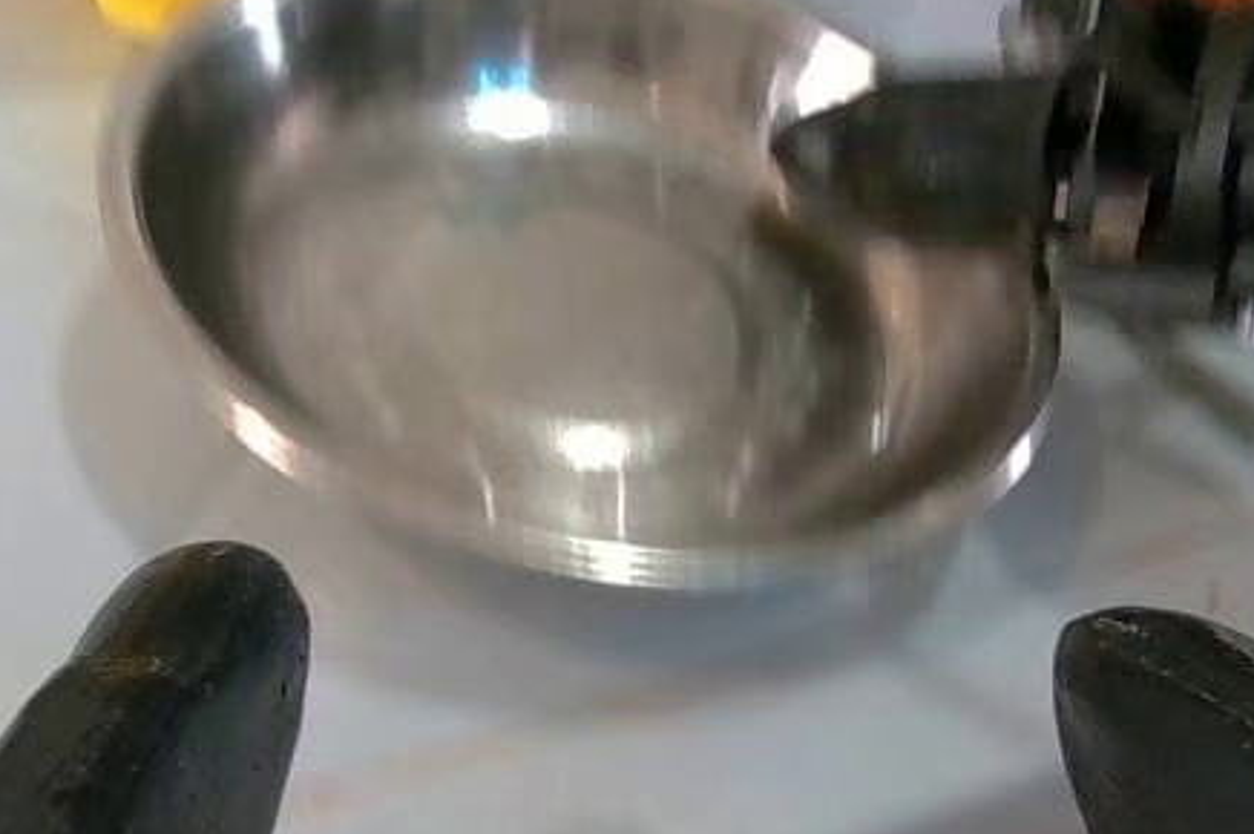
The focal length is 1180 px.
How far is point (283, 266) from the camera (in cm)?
23.1
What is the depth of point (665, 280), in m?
0.248
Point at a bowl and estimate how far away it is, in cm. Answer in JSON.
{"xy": [450, 202], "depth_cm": 25.1}
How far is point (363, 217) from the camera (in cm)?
24.3
